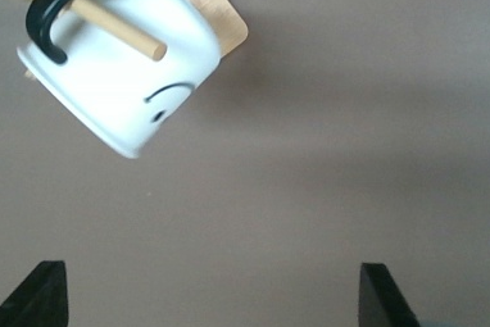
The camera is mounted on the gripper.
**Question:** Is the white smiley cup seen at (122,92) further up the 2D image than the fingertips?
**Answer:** Yep.

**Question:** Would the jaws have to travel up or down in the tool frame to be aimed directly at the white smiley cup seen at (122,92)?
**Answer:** Move up.

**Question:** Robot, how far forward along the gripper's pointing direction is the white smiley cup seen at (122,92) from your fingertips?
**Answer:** 113 millimetres in the pointing direction.

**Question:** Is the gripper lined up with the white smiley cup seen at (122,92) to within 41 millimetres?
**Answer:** Nope.

